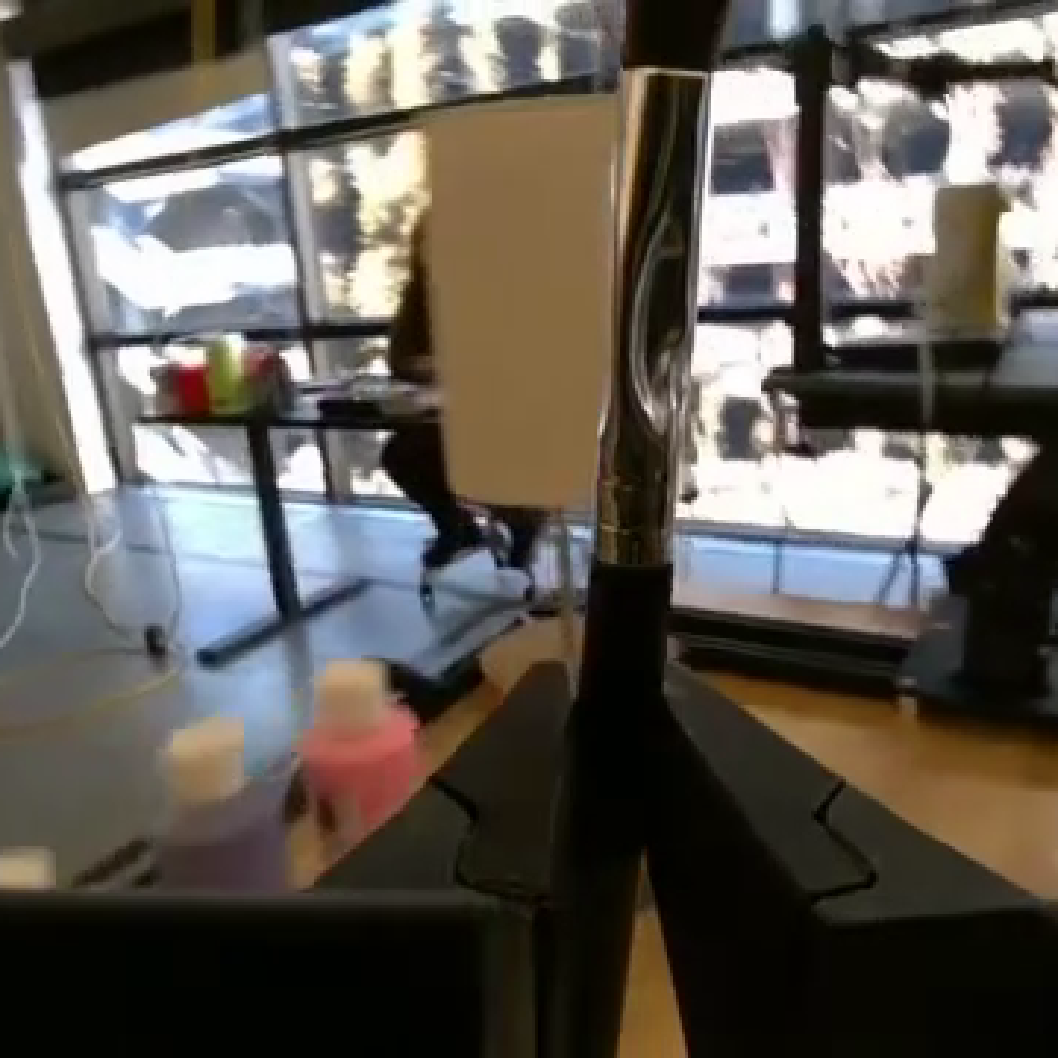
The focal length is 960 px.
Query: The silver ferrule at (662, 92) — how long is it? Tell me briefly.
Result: The actual length of the silver ferrule at (662, 92) is close to 4.2 centimeters.
